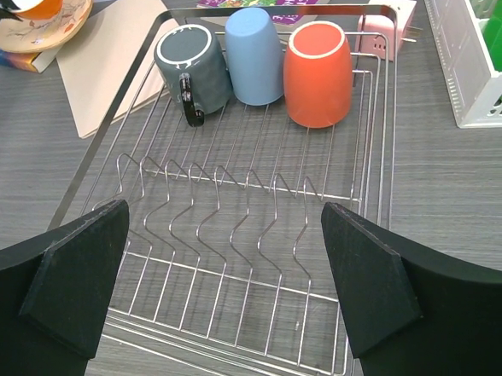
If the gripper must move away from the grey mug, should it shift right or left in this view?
Right.
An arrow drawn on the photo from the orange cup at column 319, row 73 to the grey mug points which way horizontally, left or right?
Left.
